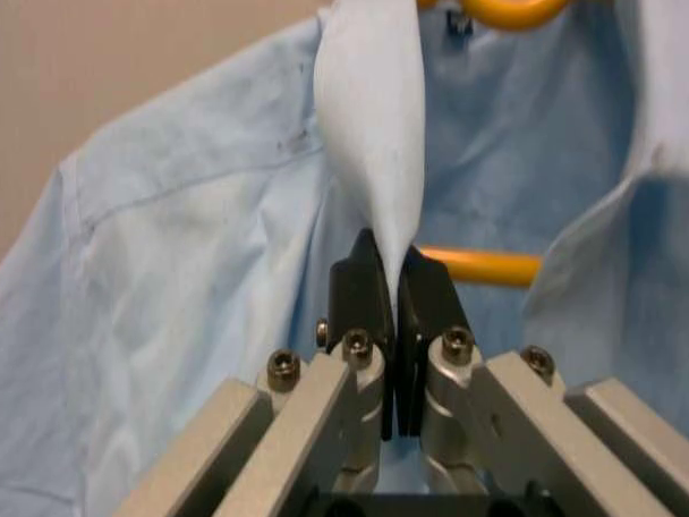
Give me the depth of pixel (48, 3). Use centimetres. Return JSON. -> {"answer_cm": 41.9}
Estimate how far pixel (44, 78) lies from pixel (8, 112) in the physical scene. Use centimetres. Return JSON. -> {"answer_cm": 4.8}
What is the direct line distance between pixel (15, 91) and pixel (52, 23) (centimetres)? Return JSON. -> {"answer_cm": 7.6}
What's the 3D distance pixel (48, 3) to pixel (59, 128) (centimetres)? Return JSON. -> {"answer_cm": 10.7}
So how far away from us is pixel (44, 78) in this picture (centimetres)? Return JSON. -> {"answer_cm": 41.7}
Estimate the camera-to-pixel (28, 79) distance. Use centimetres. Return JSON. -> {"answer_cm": 40.6}
